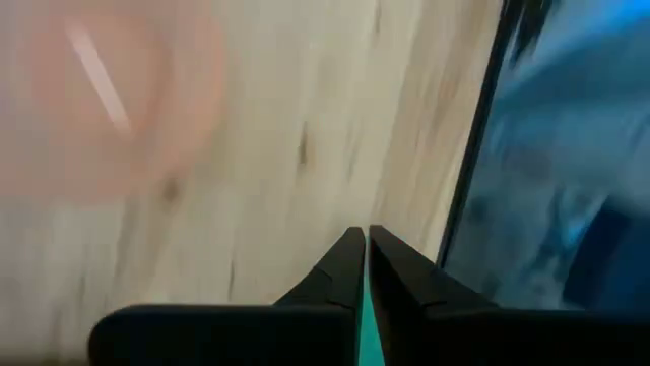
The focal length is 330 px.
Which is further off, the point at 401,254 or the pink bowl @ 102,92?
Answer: The pink bowl @ 102,92.
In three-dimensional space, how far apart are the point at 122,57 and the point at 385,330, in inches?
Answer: ~11 inches.
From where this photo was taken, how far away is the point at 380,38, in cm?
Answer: ~34 centimetres.
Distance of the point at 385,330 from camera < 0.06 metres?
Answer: No.
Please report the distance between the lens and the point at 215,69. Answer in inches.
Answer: ~11 inches.
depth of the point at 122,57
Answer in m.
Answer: ~0.25 metres.
